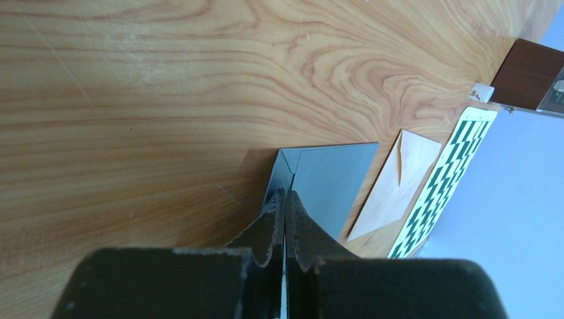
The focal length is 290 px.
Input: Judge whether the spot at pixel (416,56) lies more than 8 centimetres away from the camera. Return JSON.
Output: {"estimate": true}
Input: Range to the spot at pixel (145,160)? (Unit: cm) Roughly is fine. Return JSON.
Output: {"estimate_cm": 9}
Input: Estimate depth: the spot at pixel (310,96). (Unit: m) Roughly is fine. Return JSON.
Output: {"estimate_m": 0.13}
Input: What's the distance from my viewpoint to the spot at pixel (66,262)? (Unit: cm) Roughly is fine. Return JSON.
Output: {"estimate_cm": 9}
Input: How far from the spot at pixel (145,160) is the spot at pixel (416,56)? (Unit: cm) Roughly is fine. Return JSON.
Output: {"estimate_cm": 18}
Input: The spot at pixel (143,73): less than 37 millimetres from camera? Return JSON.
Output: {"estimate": false}
